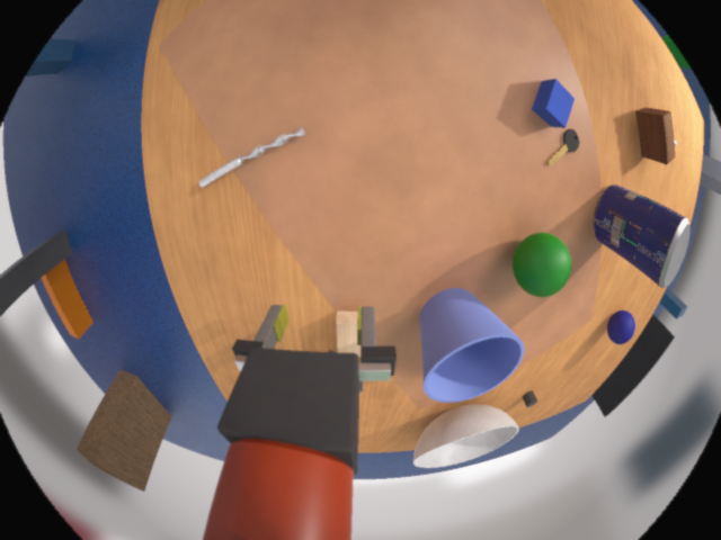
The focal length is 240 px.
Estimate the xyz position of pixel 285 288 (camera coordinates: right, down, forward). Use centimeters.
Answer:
(-6.7, 1.7, 20.7)

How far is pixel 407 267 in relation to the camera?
19.9 centimetres

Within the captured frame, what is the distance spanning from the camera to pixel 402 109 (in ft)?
0.453

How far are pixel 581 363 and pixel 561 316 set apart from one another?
24.8cm

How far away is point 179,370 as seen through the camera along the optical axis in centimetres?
136.7

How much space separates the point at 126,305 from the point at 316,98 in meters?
1.827

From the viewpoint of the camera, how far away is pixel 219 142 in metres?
0.142

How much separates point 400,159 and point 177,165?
0.593 ft

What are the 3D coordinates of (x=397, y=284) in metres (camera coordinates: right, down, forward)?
(0.032, 0.012, 0.208)

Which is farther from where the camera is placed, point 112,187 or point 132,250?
point 132,250

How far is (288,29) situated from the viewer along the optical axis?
0.337ft

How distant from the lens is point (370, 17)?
100mm

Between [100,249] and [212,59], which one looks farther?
[100,249]

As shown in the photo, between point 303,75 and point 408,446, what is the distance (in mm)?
615

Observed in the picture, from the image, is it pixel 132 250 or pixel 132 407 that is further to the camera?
pixel 132 407

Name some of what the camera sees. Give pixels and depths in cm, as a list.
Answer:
- block (347, 332): 21.1 cm
- key (567, 145): 13.8 cm
- ball (542, 264): 14.8 cm
- bowl (460, 429): 26.2 cm
- cup (460, 329): 15.7 cm
- can (620, 234): 13.6 cm

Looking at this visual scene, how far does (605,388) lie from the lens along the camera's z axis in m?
0.903

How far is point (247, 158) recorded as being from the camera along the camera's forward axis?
0.144 metres
